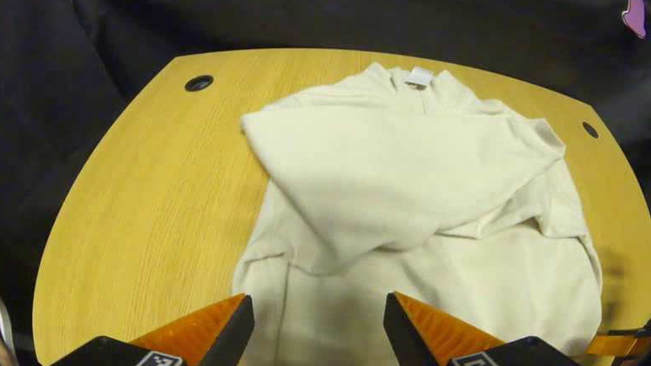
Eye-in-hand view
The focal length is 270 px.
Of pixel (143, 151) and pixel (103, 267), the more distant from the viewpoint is pixel (143, 151).
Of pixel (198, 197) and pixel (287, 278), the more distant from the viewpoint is pixel (198, 197).
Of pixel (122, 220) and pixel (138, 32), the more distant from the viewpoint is pixel (138, 32).
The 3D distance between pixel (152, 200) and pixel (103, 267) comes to 11.4 centimeters.
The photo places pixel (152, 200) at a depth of 27.2 centimeters.
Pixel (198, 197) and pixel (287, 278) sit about 14.6 centimeters from each other.
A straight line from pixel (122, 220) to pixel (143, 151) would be 12.8 centimeters long.
